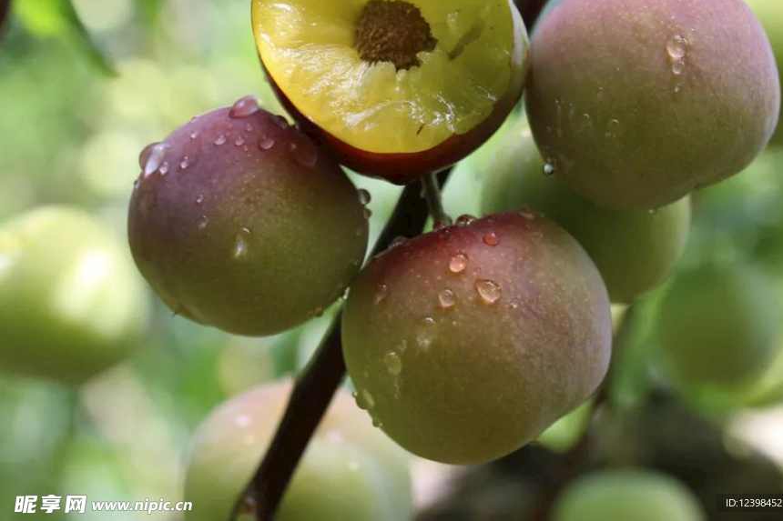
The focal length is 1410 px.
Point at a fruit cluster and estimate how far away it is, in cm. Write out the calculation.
Pixel: (414, 113)
Opposite edges: (139, 262), (773, 80)
Span in the image = √((773 - 139)² + (262 - 80)²) = 660 px
Physical span ≈ 11.0 cm
Depth = focal length · physical span / span in the image = 1410 · 11.0 / 660 = 23.5 cm
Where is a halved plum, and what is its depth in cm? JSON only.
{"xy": [390, 39], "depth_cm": 24.0}
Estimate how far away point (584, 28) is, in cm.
23.6
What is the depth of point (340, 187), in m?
0.239
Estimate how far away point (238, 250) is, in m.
0.231
